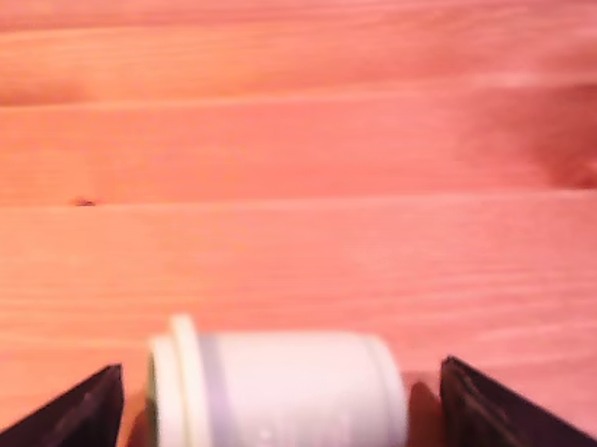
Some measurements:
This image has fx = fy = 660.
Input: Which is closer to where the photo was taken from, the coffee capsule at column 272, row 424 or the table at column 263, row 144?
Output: For the coffee capsule at column 272, row 424 versus the table at column 263, row 144, closer to the camera is the coffee capsule.
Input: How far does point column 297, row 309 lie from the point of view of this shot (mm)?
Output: The camera is separated from point column 297, row 309 by 157mm.
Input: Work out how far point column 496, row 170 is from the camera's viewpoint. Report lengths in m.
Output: The camera sees point column 496, row 170 at a depth of 0.189m.
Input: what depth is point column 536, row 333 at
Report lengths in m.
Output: The depth of point column 536, row 333 is 0.152m.
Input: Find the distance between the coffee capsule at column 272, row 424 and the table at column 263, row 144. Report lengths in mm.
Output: The distance from the coffee capsule at column 272, row 424 to the table at column 263, row 144 is 107mm.
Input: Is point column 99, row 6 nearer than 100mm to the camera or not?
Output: No
